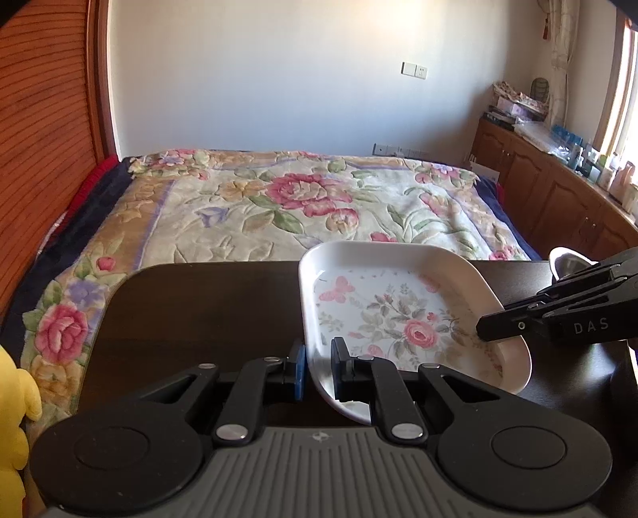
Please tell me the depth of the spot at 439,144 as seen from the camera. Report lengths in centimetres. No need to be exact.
Around 184 centimetres.
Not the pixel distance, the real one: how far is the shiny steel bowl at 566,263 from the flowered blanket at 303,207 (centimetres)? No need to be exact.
Around 69 centimetres.
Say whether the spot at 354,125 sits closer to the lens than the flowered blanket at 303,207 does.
Nope.
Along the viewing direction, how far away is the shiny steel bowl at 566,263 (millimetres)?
Around 242 millimetres.
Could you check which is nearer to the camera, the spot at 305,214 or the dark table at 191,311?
The dark table at 191,311.
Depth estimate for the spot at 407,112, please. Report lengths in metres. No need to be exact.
Around 1.68 metres.
